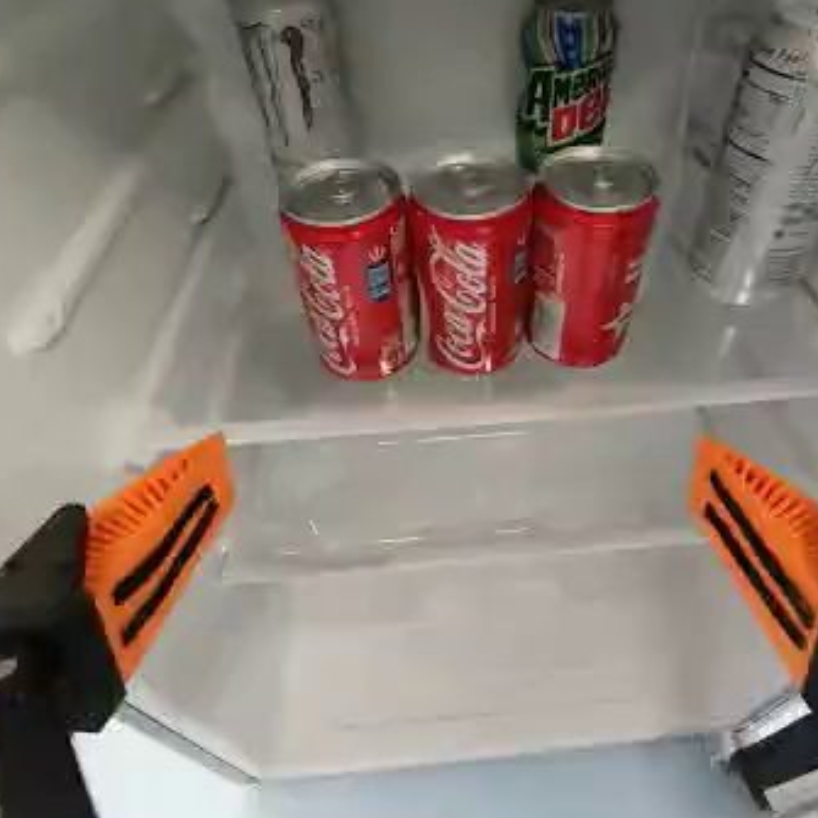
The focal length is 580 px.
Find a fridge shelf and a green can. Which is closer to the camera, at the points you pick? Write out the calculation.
Fridge shelf: pixel (511, 411), depth ≈ 29.8 cm
Green can: pixel (570, 84), depth ≈ 39.2 cm
Comparison: 29.8 < 39.2
Closer: fridge shelf
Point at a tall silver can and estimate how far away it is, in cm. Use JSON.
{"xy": [797, 145], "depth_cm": 27.3}
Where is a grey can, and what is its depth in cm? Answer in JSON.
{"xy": [291, 67], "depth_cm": 34.4}
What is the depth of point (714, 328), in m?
0.35
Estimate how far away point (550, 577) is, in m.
0.60
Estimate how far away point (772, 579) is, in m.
0.14
